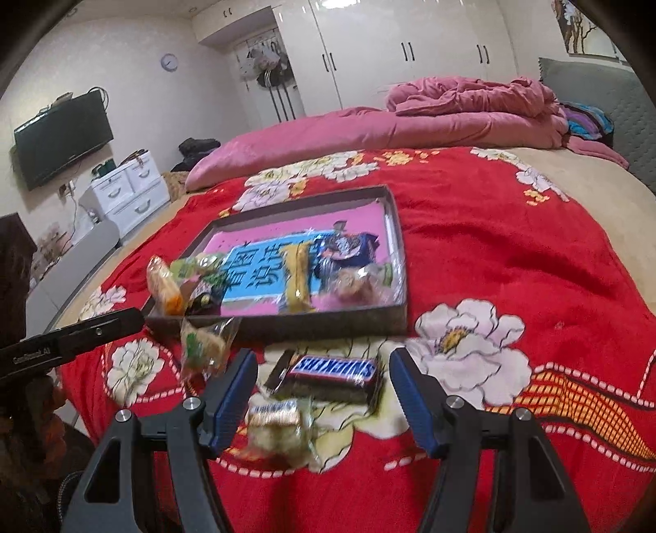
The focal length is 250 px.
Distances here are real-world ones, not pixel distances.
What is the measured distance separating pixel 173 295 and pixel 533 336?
332 millimetres

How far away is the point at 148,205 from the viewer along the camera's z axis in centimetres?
132.5

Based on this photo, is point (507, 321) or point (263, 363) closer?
point (507, 321)

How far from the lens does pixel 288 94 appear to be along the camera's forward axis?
8.376 feet

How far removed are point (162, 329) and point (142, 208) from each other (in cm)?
155.4

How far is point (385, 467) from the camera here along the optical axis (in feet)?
0.368

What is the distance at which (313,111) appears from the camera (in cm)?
220.2

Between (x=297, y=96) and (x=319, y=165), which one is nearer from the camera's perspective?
(x=319, y=165)

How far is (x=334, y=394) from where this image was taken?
0.154 metres

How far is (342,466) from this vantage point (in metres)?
0.120

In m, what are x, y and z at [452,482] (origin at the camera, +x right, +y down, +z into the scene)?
(0.031, 0.048, 0.042)

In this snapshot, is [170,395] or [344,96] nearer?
[170,395]

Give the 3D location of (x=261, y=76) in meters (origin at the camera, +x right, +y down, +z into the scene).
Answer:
(-0.834, -2.770, 2.374)

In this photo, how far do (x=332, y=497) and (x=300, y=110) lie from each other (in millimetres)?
3560

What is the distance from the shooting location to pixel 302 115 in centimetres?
273.9

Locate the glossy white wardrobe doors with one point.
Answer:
[369,61]

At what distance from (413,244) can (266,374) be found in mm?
197

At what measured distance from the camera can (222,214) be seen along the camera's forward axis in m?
0.478
